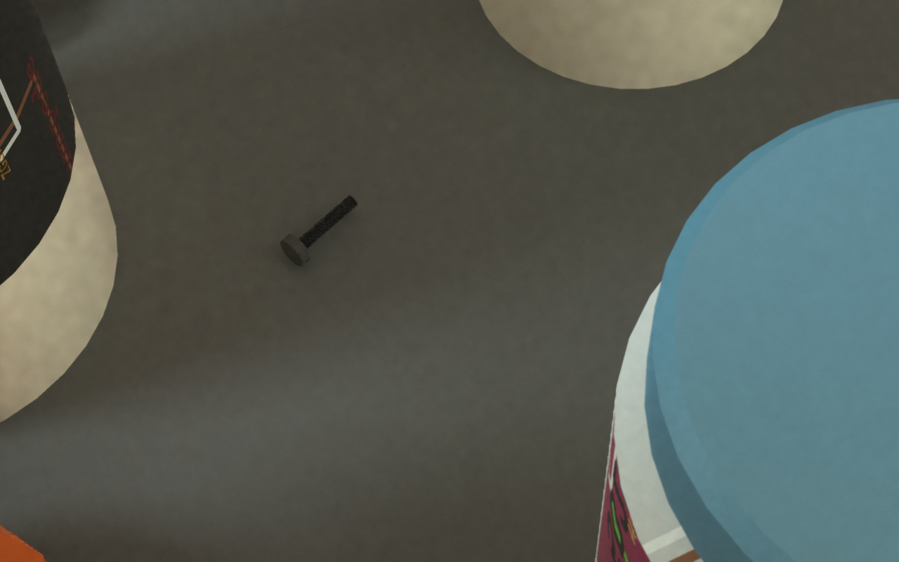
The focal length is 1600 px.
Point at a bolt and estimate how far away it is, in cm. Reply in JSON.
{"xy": [302, 244], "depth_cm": 34.1}
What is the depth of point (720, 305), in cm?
16.1
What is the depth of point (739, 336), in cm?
15.9
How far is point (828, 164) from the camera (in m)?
0.17
